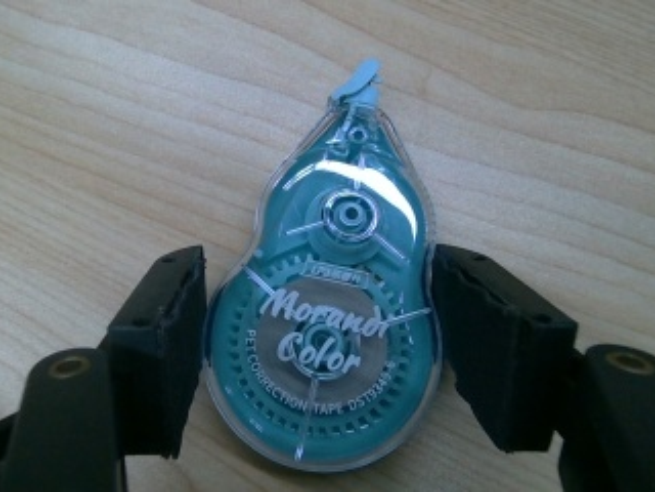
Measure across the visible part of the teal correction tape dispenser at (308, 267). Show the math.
Physical size ≈ 3.9 cm
Opposite edges: (230, 273), (429, 260)
Apparent size = √((429 − 230)² + (273 − 260)²) = 199 px
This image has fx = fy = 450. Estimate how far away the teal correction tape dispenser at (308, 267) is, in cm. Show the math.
Depth = focal length × physical size ÷ apparent size = 450 × 3.9 ÷ 199 = 8.8 cm
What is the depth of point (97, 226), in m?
0.113
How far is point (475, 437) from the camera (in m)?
0.104
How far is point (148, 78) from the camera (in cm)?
12.1
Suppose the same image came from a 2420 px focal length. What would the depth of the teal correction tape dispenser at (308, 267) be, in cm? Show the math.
Depth = focal length × physical size ÷ apparent size = 2420 × 3.9 ÷ 199 = 47.4 cm
